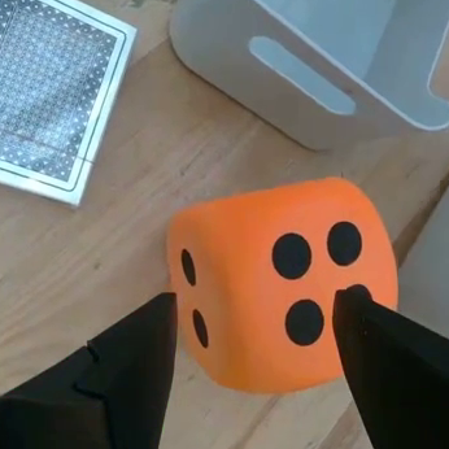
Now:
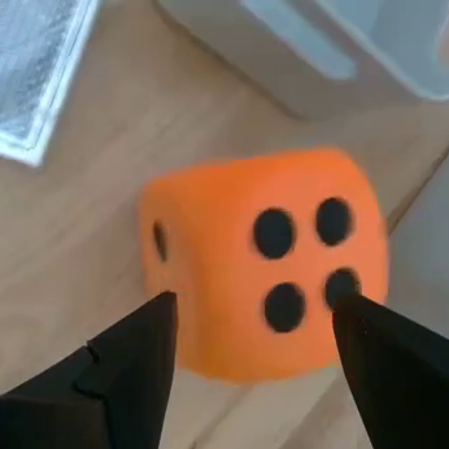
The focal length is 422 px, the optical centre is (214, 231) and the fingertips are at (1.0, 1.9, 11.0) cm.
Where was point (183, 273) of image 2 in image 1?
[209, 294]
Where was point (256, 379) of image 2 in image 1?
[281, 390]
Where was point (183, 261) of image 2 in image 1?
[209, 283]
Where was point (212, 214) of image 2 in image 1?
[235, 241]
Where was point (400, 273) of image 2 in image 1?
[418, 292]
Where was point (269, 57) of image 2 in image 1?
[278, 98]
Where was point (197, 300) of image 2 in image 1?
[224, 317]
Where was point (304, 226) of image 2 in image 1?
[318, 248]
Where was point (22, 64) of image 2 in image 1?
[62, 117]
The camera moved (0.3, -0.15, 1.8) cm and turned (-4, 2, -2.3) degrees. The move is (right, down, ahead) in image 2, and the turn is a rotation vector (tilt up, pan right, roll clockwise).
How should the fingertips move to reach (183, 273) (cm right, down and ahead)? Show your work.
In image 1: (209, 294)
Lens distortion: small, but there's too little parallax to triangulate reliably
Estimated depth ≈ 14.6 cm
Right of the camera = (x − centre x) × depth ÷ focal length = (183 − 214) × 14.6 ÷ 422 = -1.1 cm
Down from the camera = (y − centre y) × depth ÷ focal length = (273 − 231) × 14.6 ÷ 422 = 1.5 cm
From the fingertips = (right, down, depth) − fingertips = (-1.1, 1.5, 14.6) − (1.0, 1.9, 11.0) = (-2.1, -0.4, 3.6) cm
Would closing now pinch that exact spot? no
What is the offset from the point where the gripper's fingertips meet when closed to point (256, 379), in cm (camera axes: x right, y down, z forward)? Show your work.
In image 1: (281, 390)
Lens distortion: small
Without the rotation = (281, 390) rotated by (4, -2, 2.3) degrees = (259, 359)
Disparity in y = 359 − 379 = -20 px
Pixels from centre = 359 − 231 = 128 px
Depth = (focal length × move down − pixels from centre × move ahead) ÷ disparity = (422 × (-0.15) − 128 × 1.8) ÷ (-20) = (-63.3 − 230.4) ÷ (-20) = -293.7 ÷ (-20) = 14.7 cm
Right of the camera = (x − centre x) × depth ÷ focal length = (256 − 214) × 14.7 ÷ 422 = 1.5 cm
Down from the camera = (y − centre y) × depth ÷ focal length = (379 − 231) × 14.7 ÷ 422 = 5.2 cm
From the fingertips = (right, down, depth) − fingertips = (1.5, 5.2, 14.7) − (1.0, 1.9, 11.0) = (0.5, 3.3, 3.7) cm
Would closing now pinch that exact spot? no
